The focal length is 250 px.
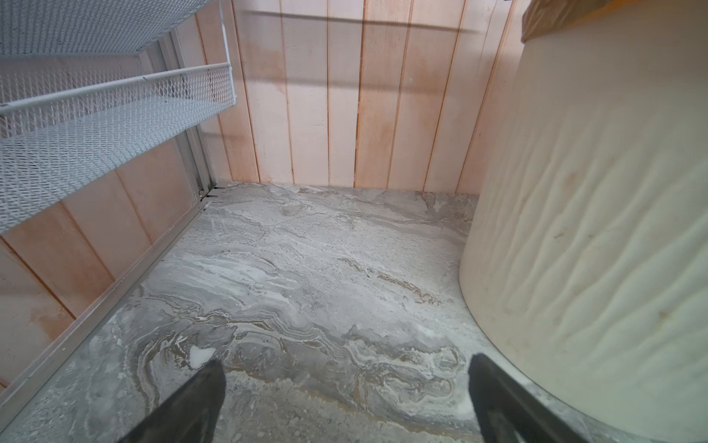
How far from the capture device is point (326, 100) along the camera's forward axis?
16.18 inches

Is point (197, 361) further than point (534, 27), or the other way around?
point (197, 361)

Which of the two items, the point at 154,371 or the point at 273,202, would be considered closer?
the point at 154,371

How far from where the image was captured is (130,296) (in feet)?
0.834

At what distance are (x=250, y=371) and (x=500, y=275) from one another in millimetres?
219

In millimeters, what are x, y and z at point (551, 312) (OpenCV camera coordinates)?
(143, 54, 172)

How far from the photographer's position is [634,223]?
12.3cm

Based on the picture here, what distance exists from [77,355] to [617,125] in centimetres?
39.5

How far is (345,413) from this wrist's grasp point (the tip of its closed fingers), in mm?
117

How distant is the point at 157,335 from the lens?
0.734 ft

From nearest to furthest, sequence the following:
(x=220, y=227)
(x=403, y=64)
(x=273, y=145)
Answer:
(x=220, y=227) < (x=403, y=64) < (x=273, y=145)

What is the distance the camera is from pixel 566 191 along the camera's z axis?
0.144m

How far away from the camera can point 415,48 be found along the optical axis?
37.4 cm

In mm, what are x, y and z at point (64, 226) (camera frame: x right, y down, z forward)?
(-303, -3, 266)

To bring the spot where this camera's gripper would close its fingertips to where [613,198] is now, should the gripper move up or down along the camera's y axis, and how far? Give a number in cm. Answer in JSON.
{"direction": "up", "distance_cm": 6.6}

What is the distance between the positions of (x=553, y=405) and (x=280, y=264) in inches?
10.86

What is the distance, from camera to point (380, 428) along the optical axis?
17.7cm

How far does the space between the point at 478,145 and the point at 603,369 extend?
0.371m

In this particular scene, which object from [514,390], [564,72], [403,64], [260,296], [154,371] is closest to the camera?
[514,390]

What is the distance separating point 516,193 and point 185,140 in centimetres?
47.6

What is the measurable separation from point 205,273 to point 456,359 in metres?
0.271

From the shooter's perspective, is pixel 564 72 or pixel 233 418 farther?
pixel 233 418

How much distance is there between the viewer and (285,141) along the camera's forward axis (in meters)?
0.447

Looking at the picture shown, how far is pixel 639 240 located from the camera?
0.124 m

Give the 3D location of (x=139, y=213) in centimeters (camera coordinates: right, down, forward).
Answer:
(-29.6, -2.1, 35.4)

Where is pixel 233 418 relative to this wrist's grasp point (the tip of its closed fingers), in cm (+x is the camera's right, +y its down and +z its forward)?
(-8.0, 7.6, 8.4)

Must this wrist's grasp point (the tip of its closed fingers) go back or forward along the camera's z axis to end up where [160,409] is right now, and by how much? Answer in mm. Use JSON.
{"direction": "back", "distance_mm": 25}
